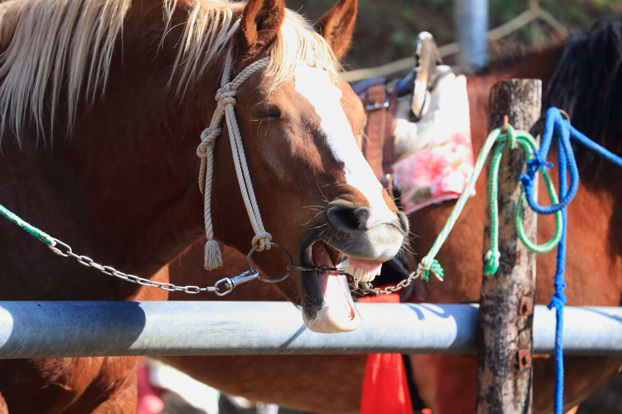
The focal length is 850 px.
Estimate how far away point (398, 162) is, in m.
2.547
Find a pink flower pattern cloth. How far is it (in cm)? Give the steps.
Position in the image: (439, 162)
Opposite edges: (409, 213), (465, 80)
Apparent size = sqrt((465 - 409)**2 + (213 - 80)**2) = 144 px
Physical size ~ 42.6 cm
Depth = focal length * physical size / apparent size = 850 * 42.6 / 144 = 251.5 cm
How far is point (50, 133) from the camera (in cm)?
197.3
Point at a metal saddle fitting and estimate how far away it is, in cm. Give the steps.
Position in the image: (421, 72)
Opposite edges: (413, 119), (430, 33)
Apparent size = sqrt((430 - 413)**2 + (119 - 33)**2) = 88 px
Physical size ~ 27.5 cm
Depth = focal length * physical size / apparent size = 850 * 27.5 / 88 = 265.6 cm
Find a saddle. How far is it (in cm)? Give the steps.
Position in the image: (386, 106)
Opposite edges: (371, 168), (426, 31)
Apparent size = sqrt((426 - 371)**2 + (168 - 31)**2) = 148 px
Physical size ~ 45.6 cm
Depth = focal length * physical size / apparent size = 850 * 45.6 / 148 = 261.9 cm
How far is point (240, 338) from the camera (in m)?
1.931
